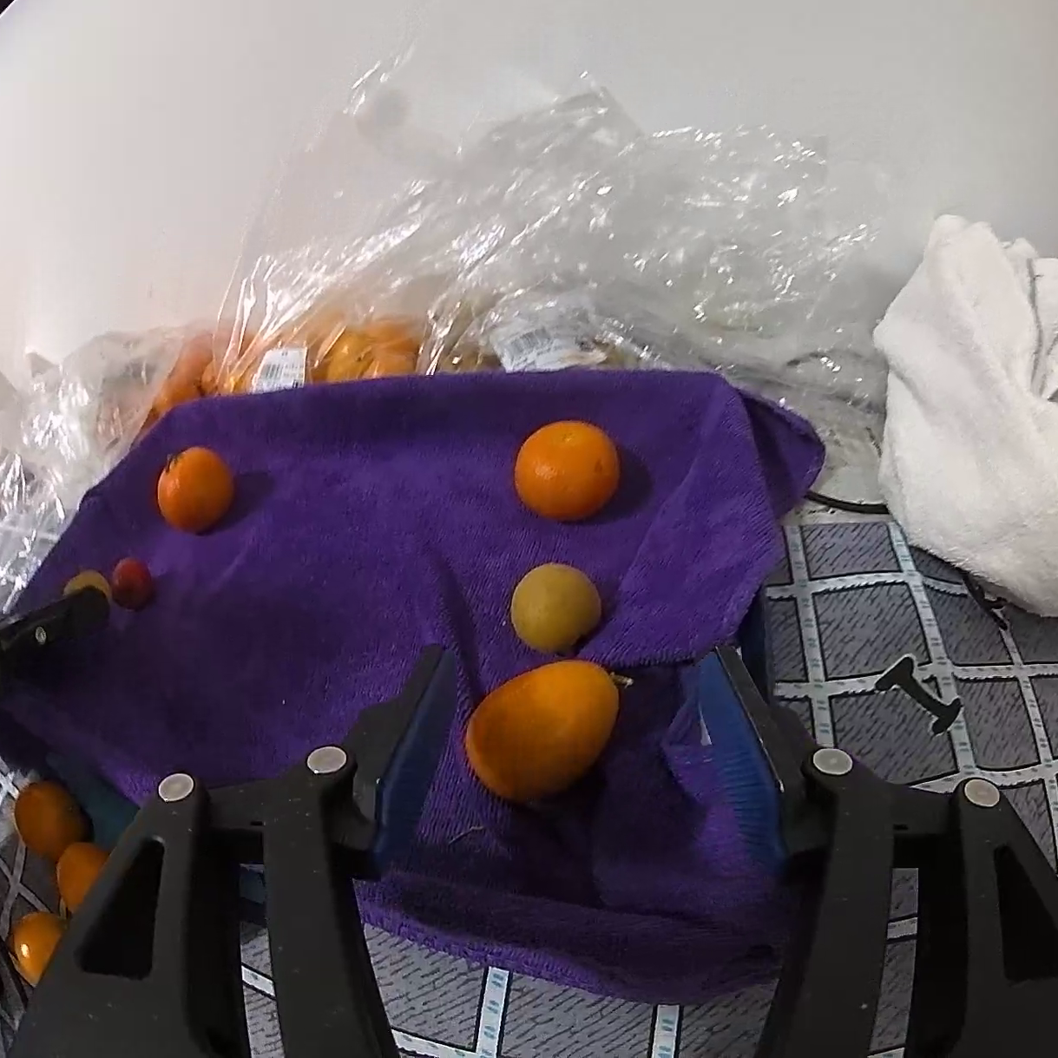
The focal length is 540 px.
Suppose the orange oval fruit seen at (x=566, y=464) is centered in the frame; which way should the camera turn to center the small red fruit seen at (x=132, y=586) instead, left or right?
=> Left
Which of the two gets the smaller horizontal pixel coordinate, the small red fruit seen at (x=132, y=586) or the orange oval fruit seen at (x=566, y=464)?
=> The small red fruit
